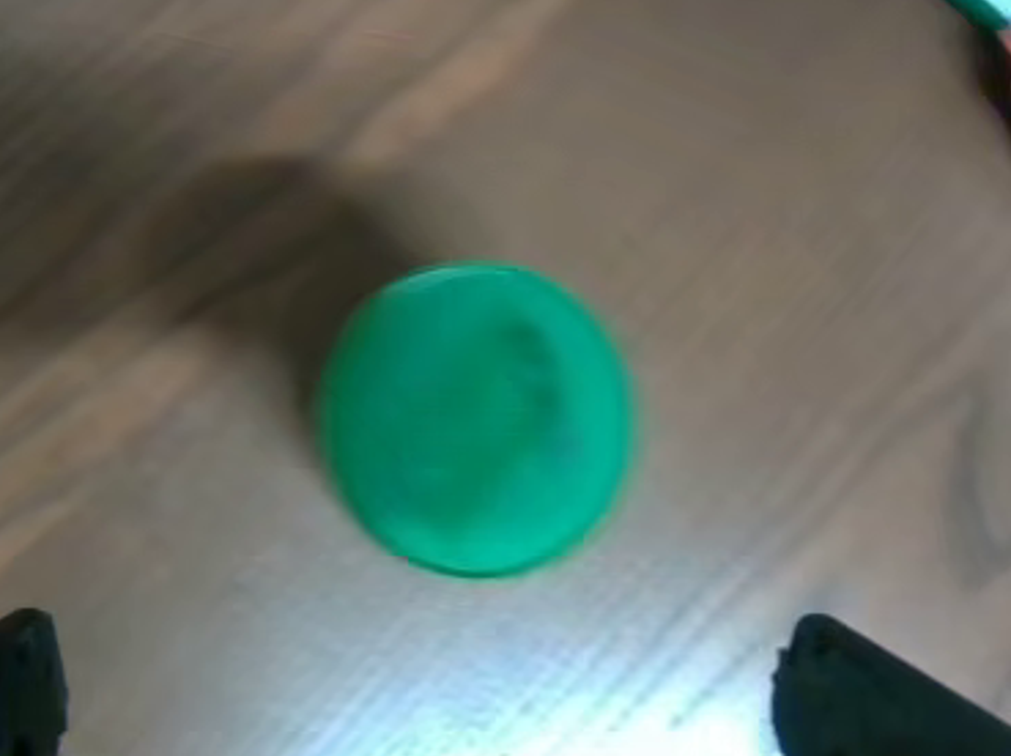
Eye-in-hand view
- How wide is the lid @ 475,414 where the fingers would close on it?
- 6.4 centimetres
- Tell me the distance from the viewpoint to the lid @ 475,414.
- 17.5 centimetres
